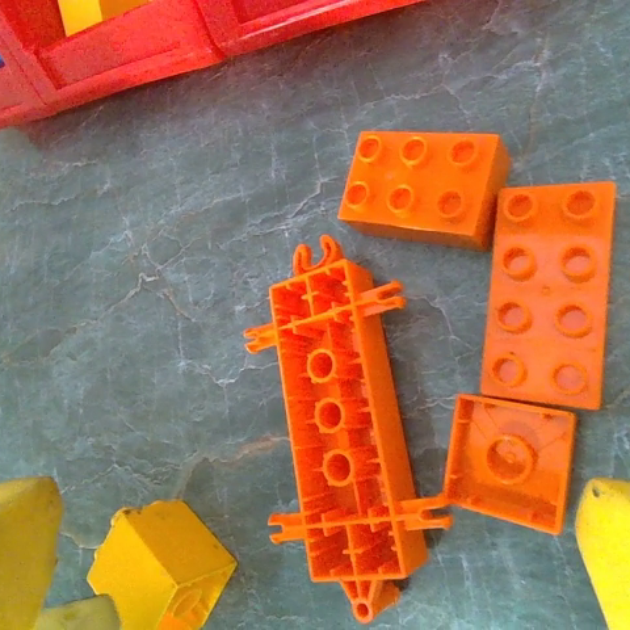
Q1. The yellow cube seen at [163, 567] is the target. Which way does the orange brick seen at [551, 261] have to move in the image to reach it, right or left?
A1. left

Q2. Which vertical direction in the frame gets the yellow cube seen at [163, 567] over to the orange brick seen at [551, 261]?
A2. up

